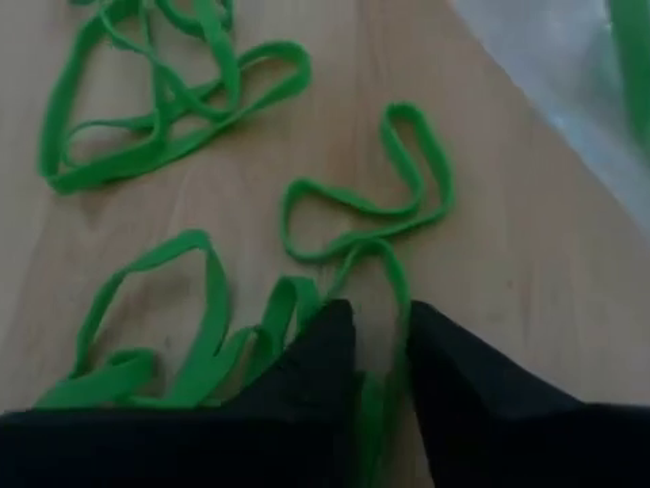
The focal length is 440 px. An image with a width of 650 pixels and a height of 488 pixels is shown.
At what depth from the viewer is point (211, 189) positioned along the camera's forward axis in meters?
0.124

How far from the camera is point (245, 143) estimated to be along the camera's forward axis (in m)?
0.131

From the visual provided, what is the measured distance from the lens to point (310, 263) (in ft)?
0.375

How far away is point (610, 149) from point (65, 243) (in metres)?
0.157

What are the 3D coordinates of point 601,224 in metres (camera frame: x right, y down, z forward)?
(0.077, -0.005, 0.120)

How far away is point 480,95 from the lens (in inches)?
5.43

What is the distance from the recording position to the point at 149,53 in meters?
0.142

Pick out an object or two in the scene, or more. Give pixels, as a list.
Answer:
- green band [363,231]

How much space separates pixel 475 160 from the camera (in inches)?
5.05

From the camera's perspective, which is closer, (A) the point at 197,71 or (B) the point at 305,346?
(B) the point at 305,346

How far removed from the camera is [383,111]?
0.133 metres

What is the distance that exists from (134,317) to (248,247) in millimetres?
33

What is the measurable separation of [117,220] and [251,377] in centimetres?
5.7

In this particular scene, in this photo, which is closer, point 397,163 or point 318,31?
point 397,163

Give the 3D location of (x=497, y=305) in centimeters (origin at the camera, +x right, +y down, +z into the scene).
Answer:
(4.4, 1.6, 11.1)

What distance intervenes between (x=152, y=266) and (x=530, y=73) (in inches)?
5.09

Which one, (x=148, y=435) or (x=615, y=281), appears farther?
(x=615, y=281)

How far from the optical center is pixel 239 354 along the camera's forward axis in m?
0.104
